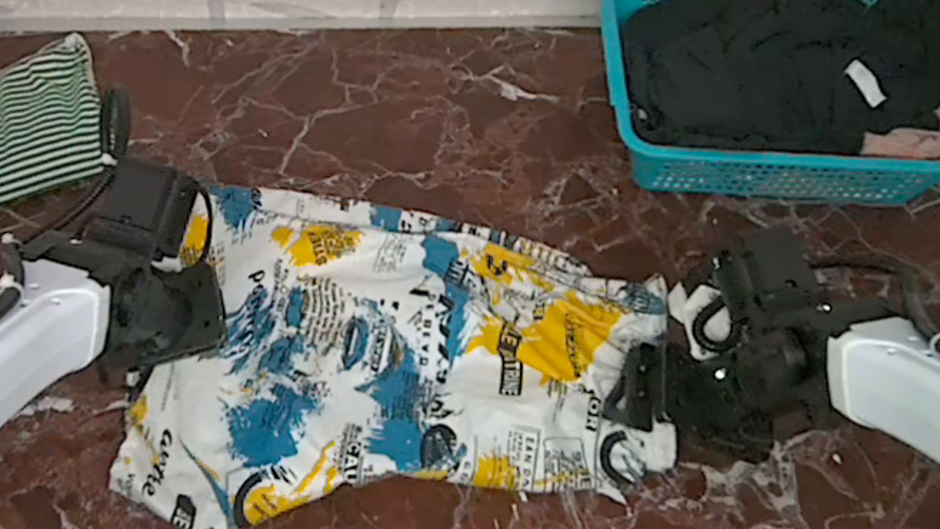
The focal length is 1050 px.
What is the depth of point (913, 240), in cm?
106.1
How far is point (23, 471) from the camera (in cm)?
90.6
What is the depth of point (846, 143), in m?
1.034
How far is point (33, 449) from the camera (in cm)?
91.4
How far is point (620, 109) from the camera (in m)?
1.030
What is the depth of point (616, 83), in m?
1.049
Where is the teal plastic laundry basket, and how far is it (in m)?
(905, 166), 1.030 m
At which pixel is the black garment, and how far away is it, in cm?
(780, 62), 106.6 cm
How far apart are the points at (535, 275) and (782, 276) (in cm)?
26.7
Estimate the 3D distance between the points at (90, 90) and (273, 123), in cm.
20.5
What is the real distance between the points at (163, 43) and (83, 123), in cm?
16.5
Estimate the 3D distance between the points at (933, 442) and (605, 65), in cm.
54.6
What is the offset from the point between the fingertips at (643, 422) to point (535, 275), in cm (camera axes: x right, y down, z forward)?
-8.2, -11.7, 6.7
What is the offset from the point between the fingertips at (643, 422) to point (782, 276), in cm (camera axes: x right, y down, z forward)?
5.4, -15.0, -16.0
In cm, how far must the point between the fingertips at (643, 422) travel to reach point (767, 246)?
23.2
